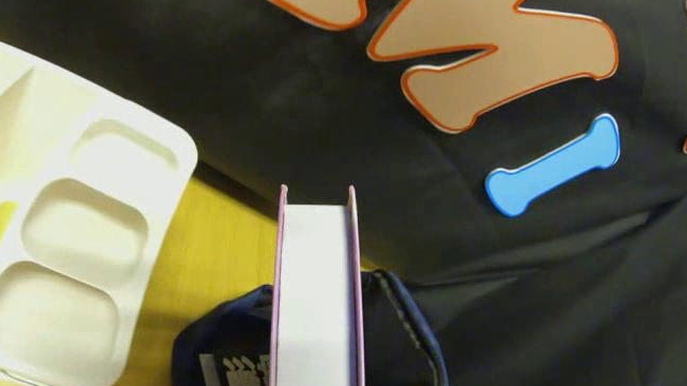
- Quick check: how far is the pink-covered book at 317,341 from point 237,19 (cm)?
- Somewhere around 31.3 centimeters.
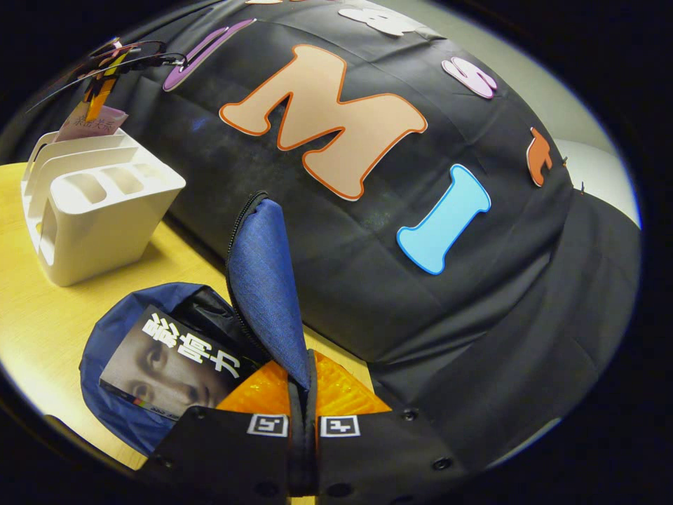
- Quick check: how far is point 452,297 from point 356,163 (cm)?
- Somewhere around 45.3 centimeters.
